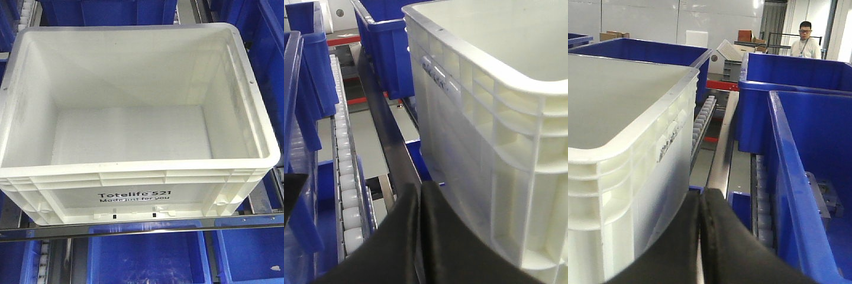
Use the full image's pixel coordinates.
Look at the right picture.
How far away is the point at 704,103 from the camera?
1017 millimetres

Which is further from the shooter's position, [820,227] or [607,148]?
[820,227]

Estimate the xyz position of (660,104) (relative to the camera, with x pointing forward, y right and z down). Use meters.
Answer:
(0.265, -0.045, -0.034)

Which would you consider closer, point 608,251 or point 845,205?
point 608,251

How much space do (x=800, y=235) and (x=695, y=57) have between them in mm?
908

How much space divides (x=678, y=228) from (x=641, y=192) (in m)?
0.157

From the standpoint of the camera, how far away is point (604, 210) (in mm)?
193

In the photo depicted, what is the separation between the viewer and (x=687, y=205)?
4.09 inches

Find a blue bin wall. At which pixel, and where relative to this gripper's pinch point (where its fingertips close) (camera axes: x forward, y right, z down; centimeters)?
(791, 195), offset (14.6, 7.6, 2.2)

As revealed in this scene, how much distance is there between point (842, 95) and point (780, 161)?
0.321 m

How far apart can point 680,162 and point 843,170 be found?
0.395 meters

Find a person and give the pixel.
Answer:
[804, 41]

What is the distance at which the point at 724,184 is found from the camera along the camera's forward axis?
1.737ft

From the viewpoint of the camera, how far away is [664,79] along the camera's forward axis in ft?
1.384

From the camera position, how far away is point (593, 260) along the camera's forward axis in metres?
0.203

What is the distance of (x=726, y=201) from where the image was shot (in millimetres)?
110

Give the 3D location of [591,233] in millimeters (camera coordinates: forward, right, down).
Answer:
(195, -78, 60)

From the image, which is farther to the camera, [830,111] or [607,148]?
[830,111]

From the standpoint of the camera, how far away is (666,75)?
1.376 feet
